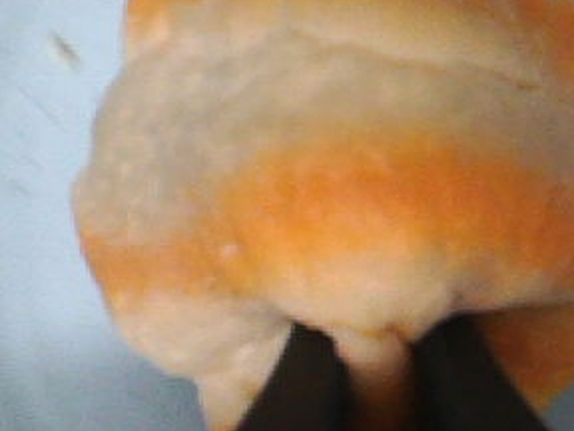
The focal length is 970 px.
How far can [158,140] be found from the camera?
0.118 metres

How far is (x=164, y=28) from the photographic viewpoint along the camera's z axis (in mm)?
123

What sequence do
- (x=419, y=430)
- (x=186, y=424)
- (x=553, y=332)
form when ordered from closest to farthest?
1. (x=419, y=430)
2. (x=553, y=332)
3. (x=186, y=424)

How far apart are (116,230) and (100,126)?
1.4 cm

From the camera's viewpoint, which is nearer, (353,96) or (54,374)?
(353,96)

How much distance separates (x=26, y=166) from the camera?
16.2cm

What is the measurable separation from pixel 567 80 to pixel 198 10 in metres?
0.047

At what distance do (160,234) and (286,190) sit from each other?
19 mm

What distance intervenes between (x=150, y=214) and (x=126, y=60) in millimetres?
23

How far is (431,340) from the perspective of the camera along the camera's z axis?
0.102 m

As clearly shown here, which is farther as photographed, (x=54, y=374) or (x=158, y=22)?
(x=54, y=374)

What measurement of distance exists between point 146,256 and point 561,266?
47 millimetres

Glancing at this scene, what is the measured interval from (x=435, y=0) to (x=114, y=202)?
46mm

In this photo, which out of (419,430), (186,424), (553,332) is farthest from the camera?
(186,424)

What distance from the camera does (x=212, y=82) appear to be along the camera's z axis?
0.116 meters

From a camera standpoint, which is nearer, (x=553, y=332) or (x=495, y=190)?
(x=495, y=190)

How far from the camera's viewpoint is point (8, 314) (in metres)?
0.160

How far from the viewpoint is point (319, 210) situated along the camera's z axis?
10.2 cm

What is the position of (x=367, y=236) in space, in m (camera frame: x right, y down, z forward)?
(0.008, 0.002, 0.100)

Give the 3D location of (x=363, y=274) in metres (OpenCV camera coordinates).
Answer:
(0.008, 0.006, 0.100)

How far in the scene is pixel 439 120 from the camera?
0.340 feet

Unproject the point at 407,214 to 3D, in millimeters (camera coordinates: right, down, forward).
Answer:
(12, 0, 100)

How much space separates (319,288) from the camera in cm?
10.2
